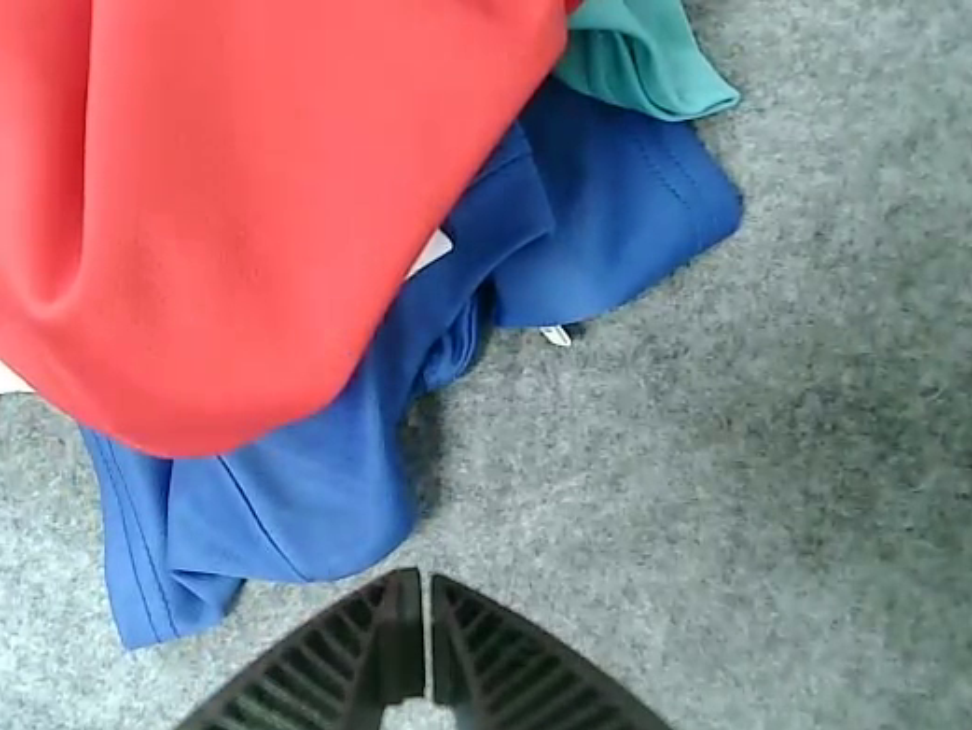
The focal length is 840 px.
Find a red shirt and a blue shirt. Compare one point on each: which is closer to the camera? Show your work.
Red shirt: at (193, 189), depth ≈ 13.0 cm
Blue shirt: at (325, 467), depth ≈ 22.7 cm
Depths: 13.0 < 22.7
Answer: red shirt
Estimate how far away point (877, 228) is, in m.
0.232
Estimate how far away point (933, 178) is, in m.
0.229
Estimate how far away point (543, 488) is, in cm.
24.5
